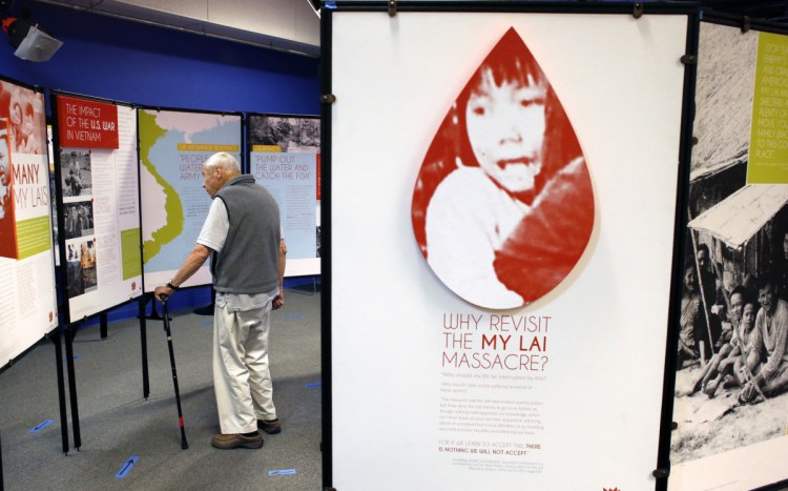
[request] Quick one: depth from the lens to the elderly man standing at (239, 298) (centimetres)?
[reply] The depth of the elderly man standing at (239, 298) is 436cm.
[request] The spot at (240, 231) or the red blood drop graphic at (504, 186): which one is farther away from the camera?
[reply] Of the pair the spot at (240, 231) and the red blood drop graphic at (504, 186), the one farther out is the spot at (240, 231).
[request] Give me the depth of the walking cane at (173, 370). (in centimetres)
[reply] From the viewpoint of this photo, the walking cane at (173, 370) is 458cm away.
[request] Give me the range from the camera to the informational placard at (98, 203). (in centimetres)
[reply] The camera sees the informational placard at (98, 203) at a depth of 449cm.
